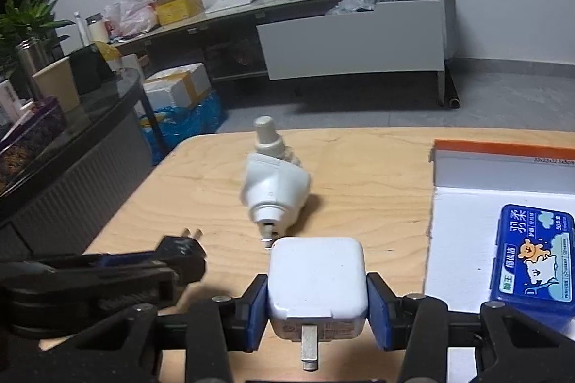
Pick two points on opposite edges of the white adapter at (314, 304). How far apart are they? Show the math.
Real size ≈ 3.4 cm
Opposite edges: (268, 304), (367, 304)
Size in the image = 367 − 268 = 99 px
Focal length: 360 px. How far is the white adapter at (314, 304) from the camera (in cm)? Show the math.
Distance from the camera = focal length × real size / size in the image = 360 × 3.4 / 99 = 12.4 cm
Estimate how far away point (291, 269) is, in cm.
13.2
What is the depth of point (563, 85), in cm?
126.6
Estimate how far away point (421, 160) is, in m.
0.356
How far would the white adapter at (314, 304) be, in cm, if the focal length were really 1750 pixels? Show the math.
Distance from the camera = focal length × real size / size in the image = 1750 × 3.4 / 99 = 60.1 cm
